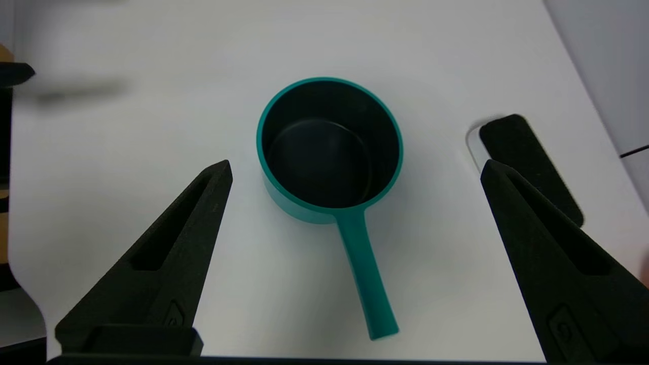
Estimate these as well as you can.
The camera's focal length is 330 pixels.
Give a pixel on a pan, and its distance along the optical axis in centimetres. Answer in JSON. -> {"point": [324, 152], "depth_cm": 33.1}
